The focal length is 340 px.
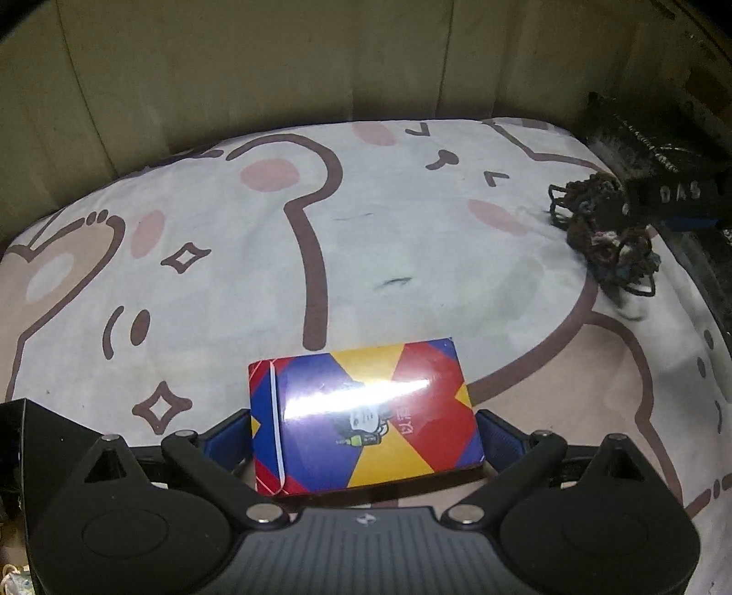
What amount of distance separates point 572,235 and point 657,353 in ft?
0.353

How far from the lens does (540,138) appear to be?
0.954 feet

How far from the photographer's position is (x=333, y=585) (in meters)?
0.043

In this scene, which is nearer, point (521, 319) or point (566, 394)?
point (566, 394)

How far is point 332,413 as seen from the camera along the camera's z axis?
0.431ft

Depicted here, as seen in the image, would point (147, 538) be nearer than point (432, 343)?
Yes

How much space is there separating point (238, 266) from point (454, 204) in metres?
0.154

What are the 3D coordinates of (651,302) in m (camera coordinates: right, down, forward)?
(0.224, -0.026, 0.197)

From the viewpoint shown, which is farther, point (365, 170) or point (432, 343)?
point (365, 170)

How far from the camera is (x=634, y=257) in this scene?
0.580 ft

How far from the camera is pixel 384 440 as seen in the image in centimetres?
12.8

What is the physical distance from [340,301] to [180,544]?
0.149 meters

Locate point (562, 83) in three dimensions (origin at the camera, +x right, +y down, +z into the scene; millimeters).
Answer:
(234, -299, 270)

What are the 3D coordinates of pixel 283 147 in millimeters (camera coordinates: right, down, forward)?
(-69, -160, 254)

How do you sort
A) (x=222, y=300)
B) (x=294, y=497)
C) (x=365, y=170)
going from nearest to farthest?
1. (x=294, y=497)
2. (x=222, y=300)
3. (x=365, y=170)

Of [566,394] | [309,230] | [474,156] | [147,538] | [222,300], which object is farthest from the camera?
[474,156]

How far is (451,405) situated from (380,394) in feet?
0.097

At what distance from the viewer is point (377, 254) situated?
0.658 ft

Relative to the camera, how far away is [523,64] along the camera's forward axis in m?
0.253

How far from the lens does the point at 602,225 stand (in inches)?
7.53

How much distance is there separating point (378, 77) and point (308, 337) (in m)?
0.265

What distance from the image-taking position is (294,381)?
0.137m

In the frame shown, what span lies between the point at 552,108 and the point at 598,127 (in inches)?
2.42
